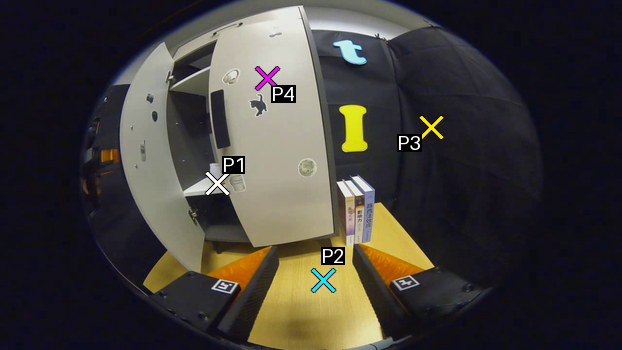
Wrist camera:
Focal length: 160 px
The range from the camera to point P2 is 378 mm.
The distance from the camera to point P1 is 411 mm.
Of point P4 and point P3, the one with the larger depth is point P3.
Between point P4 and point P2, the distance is 631 mm.
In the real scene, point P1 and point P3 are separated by 987 mm, point to point.
